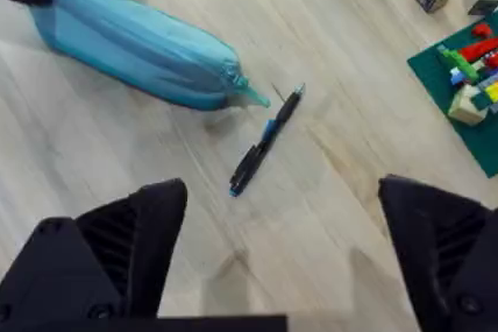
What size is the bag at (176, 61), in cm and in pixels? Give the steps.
True size: about 22.9 cm
Opposite edges: (51, 6), (269, 103)
Size in pixels = sqrt((269 - 51)^2 + (103 - 6)^2) = 239 px
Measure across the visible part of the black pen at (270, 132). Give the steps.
True size: about 14.8 cm
Opposite edges: (230, 194), (304, 83)
Size in pixels = sqrt((304 - 230)^2 + (194 - 83)^2) = 133 px
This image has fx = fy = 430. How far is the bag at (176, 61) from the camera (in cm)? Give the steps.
Depth = focal length * true size / size in pixels = 430 * 22.9 / 239 = 41.2 cm
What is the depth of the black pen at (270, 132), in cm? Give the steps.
Depth = focal length * true size / size in pixels = 430 * 14.8 / 133 = 47.8 cm
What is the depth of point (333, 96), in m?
0.475
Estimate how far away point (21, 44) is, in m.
0.466
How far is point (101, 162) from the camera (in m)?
0.439
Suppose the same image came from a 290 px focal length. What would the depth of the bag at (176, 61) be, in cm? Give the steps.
Depth = focal length * true size / size in pixels = 290 * 22.9 / 239 = 27.8 cm
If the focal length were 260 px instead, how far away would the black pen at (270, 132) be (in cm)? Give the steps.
Depth = focal length * true size / size in pixels = 260 * 14.8 / 133 = 28.9 cm
